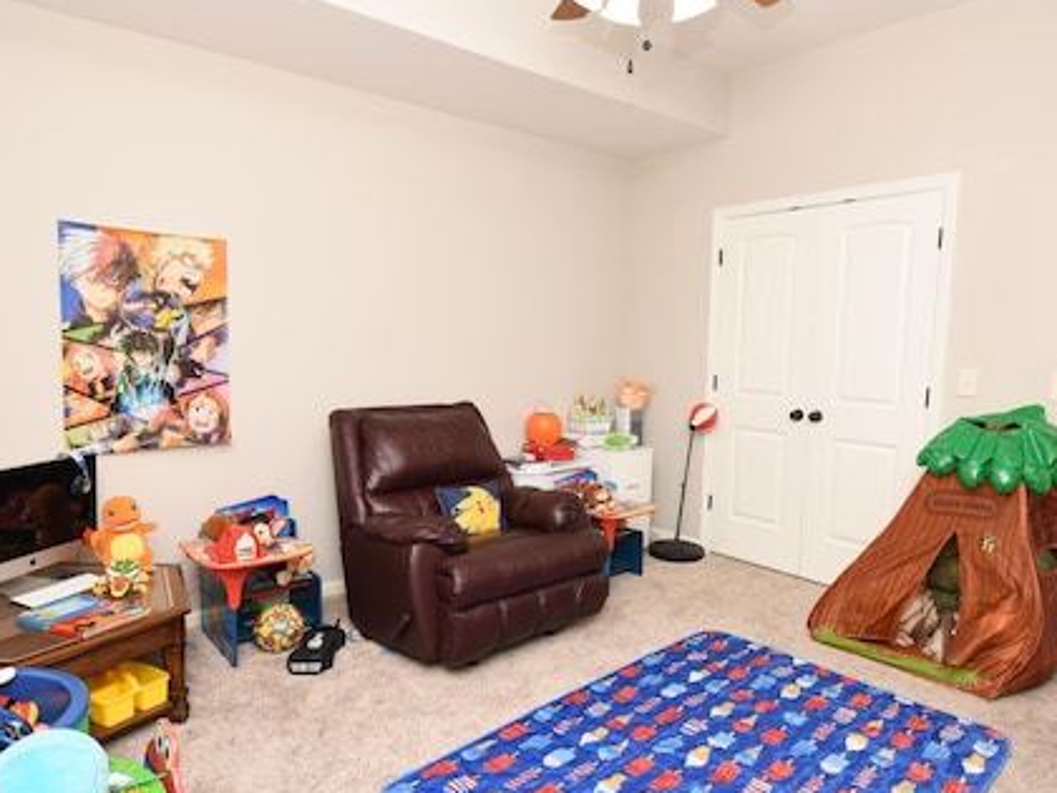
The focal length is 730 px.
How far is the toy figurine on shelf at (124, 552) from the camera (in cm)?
256.8
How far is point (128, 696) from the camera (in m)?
2.379
